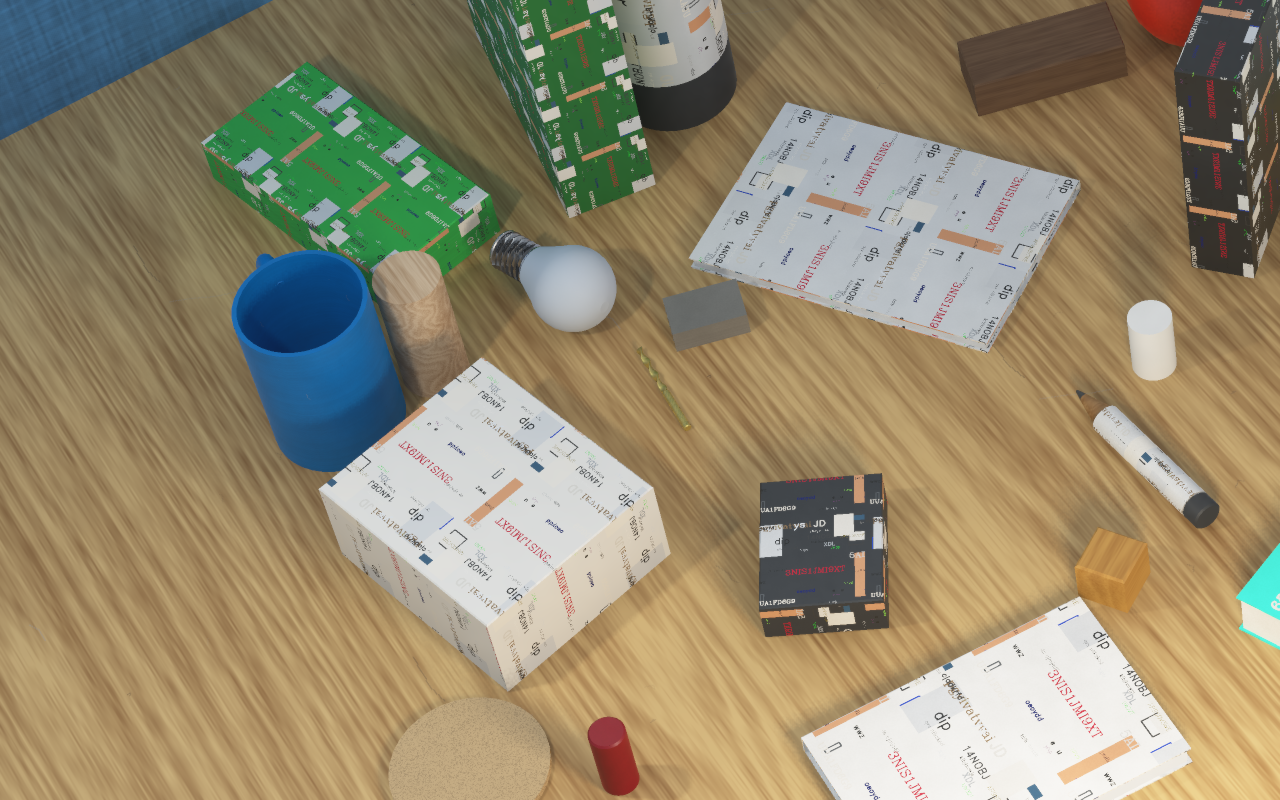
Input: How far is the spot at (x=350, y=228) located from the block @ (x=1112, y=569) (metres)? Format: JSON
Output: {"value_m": 0.53}
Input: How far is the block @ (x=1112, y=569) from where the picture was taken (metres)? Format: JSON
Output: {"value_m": 2.24}
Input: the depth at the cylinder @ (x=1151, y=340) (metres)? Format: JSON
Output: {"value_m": 2.33}
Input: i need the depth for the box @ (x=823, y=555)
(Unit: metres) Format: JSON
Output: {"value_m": 2.28}
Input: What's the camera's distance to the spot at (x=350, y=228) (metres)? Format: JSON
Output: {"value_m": 2.49}
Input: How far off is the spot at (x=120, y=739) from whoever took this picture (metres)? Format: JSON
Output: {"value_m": 2.32}
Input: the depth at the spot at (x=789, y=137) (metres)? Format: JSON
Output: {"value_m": 2.51}
